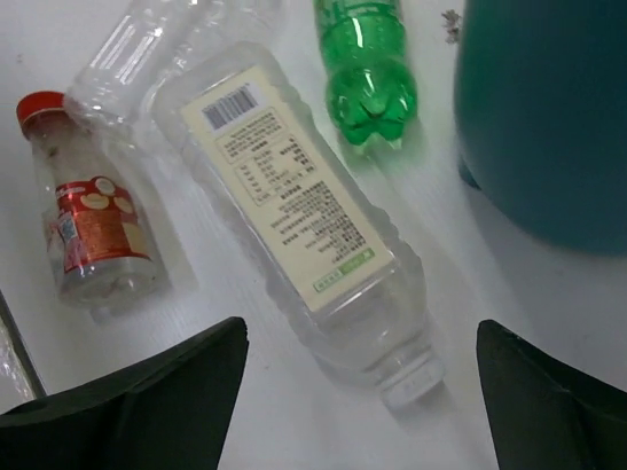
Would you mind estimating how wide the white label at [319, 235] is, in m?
0.051 metres

